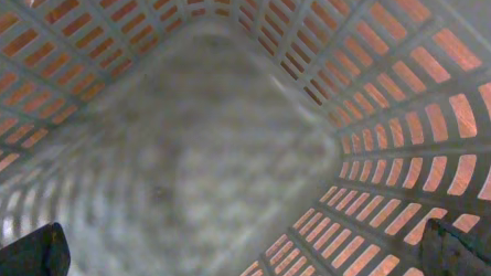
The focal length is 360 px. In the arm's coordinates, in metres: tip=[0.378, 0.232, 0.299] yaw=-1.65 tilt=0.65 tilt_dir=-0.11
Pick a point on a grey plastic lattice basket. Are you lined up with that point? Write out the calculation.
Grey plastic lattice basket: pixel (420, 38)
Going straight down, the gripper lands at: (238, 200)
Gap right in the picture ≈ 0.096 m
Gap up in the picture ≈ 0.093 m
Picture right, in the arm's axes = (cos(yaw), sin(yaw)) = (cos(-1.65), sin(-1.65)) = (-0.079, -0.997)
Picture up, in the arm's axes = (-sin(yaw), cos(yaw)) = (0.997, -0.079)
Move = gap right * picture right + gap up * picture up = 0.096 * (-0.079, -0.997) + 0.093 * (0.997, -0.079) = (0.085, -0.103) m
Target = tip + move = (0.378, 0.232) + (0.085, -0.103) = (0.463, 0.129) m
Distance to move = sqrt(0.085^2 + (-0.103)^2) = 0.134 m
Lined up (within 0.02 m)? 0.134 >= 0.02, so no
